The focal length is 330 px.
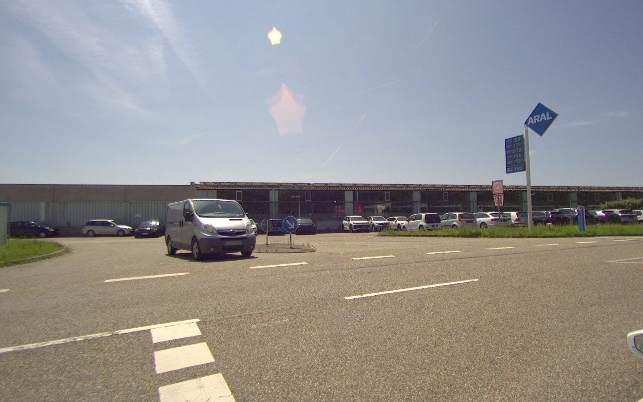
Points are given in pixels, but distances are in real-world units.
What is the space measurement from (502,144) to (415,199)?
1637 cm

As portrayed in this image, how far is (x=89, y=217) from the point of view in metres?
31.4

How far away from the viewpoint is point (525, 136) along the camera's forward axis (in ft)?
70.7

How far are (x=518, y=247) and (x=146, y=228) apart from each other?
26.8 metres

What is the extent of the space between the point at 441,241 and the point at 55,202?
112 feet

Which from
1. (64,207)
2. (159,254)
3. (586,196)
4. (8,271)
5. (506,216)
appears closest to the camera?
(8,271)

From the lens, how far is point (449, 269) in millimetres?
7906

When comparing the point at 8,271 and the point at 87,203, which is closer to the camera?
the point at 8,271

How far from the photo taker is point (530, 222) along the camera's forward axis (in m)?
22.7

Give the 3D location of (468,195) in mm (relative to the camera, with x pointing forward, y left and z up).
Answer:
(40466, -17746, 987)

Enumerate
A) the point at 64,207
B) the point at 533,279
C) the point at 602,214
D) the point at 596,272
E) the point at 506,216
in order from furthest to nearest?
1. the point at 64,207
2. the point at 602,214
3. the point at 506,216
4. the point at 596,272
5. the point at 533,279

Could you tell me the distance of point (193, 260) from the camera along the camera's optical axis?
32.4ft

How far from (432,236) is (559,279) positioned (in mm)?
13418

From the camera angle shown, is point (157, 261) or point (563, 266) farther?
point (157, 261)

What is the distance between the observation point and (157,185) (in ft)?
107

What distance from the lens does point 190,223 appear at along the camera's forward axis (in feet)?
34.4

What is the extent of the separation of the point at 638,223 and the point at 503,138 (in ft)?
40.1

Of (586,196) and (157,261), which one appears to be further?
(586,196)

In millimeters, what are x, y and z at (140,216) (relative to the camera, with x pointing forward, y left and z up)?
(32356, 17964, -1210)

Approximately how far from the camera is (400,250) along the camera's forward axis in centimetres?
1140

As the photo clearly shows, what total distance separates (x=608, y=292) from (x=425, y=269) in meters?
3.31

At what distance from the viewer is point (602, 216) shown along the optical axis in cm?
2579

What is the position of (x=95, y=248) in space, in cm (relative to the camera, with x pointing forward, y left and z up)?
(1576, 1093, -205)
